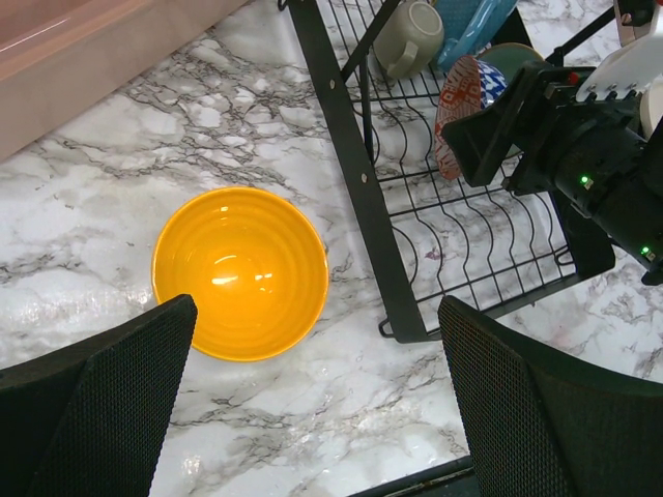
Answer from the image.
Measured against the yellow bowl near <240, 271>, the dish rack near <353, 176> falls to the right in the image.
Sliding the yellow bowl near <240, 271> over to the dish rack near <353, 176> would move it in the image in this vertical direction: up.
